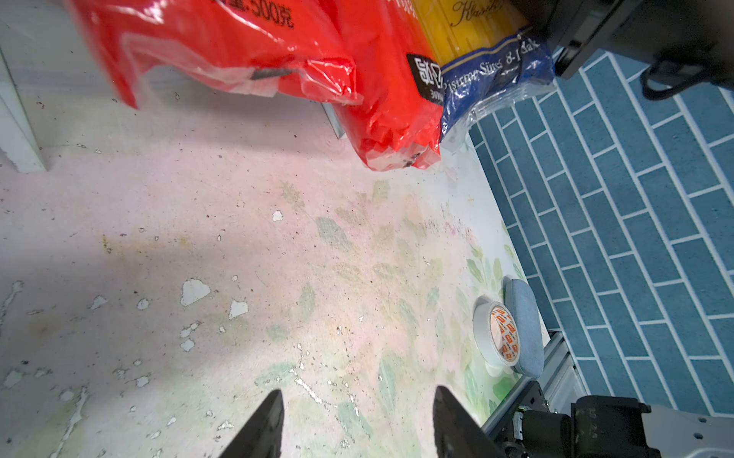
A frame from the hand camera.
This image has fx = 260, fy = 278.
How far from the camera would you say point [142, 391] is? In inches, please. about 6.6 in
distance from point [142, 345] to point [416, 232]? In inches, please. about 12.9 in
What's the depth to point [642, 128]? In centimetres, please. about 46.0 cm
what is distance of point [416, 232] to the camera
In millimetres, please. about 388 mm
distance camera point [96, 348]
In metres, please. about 0.163 m
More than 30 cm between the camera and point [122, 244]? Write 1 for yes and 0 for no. 0
